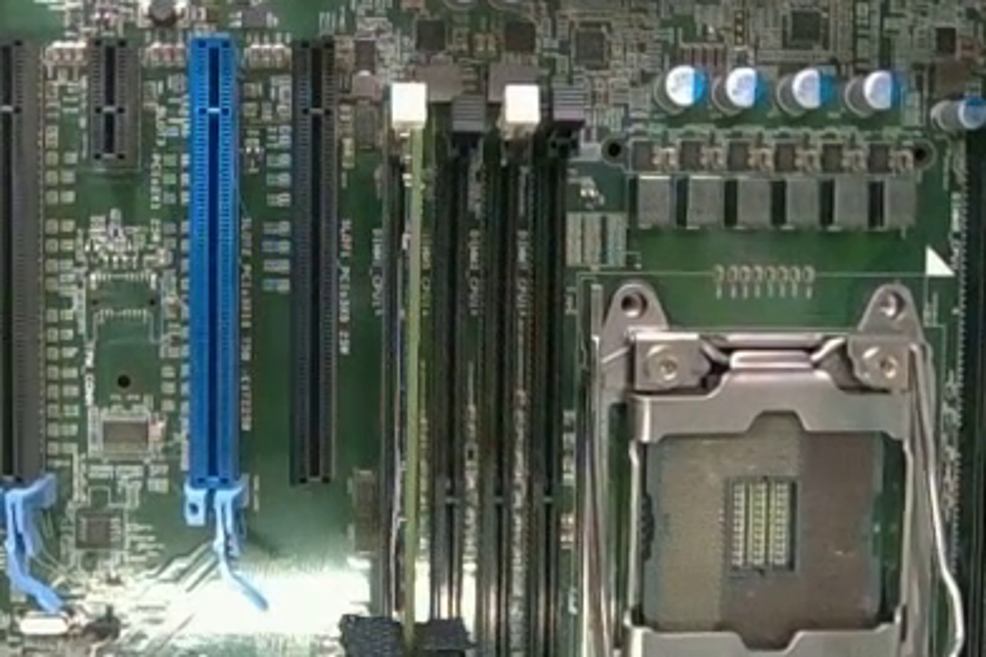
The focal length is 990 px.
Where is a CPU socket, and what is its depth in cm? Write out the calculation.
Position in the image: (758, 502)
Endpoints: (579, 518), (939, 521)
Size in pixels = sqrt((939 - 579)**2 + (521 - 518)**2) = 360 px
Physical size ~ 7.9 cm
Depth = focal length * physical size / size in pixels = 990 * 7.9 / 360 = 21.7 cm
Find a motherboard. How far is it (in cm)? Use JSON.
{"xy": [318, 237], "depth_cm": 20.4}
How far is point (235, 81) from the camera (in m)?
0.20
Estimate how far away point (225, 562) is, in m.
0.19
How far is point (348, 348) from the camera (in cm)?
20.9
